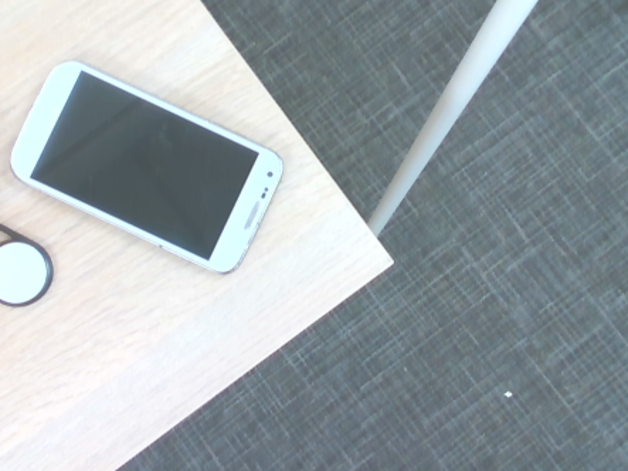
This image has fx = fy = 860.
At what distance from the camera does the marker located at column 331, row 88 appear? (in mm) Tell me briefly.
This image doesn't seem to have a marker in it.

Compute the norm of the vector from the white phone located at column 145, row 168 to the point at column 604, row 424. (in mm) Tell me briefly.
I get 987 mm.

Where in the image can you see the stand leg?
column 498, row 44

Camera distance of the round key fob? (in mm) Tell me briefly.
The depth is 441 mm.

